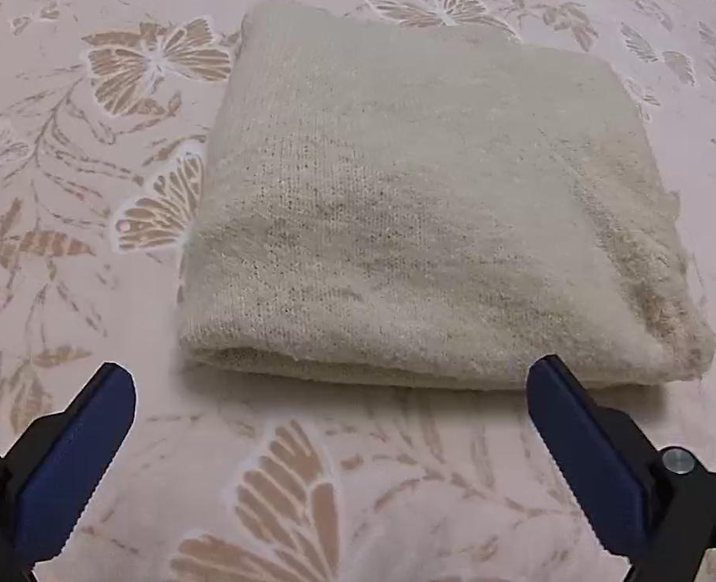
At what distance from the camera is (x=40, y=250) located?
0.226 metres

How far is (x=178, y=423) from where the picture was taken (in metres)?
0.197

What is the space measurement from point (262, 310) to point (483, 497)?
0.422ft

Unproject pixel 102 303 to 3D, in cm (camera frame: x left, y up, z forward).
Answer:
(12.7, -1.0, 21.9)

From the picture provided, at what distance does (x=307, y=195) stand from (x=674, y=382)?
235 millimetres

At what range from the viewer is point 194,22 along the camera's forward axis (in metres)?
0.359

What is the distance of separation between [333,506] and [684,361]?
0.171 meters

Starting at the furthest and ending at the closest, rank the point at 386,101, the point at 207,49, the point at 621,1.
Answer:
the point at 621,1
the point at 207,49
the point at 386,101

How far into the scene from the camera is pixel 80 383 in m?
0.196

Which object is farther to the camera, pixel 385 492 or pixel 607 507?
pixel 385 492

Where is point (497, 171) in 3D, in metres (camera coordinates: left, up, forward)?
(-0.067, 0.055, 0.219)

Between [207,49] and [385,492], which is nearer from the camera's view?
[385,492]

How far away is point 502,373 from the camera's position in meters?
0.194

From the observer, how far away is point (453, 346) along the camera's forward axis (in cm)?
18.7

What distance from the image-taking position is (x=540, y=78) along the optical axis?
27.4 cm

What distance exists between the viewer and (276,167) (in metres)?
0.182

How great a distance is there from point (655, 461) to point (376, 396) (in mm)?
153

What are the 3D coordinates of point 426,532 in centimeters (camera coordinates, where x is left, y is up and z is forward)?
(-3.0, -10.5, 18.9)

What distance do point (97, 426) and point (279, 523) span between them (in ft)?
0.387

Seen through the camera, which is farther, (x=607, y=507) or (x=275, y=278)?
(x=275, y=278)

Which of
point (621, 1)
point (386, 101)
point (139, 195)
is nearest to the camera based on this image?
point (386, 101)

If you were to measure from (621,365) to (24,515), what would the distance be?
0.699 feet

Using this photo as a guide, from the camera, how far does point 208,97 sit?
0.310m
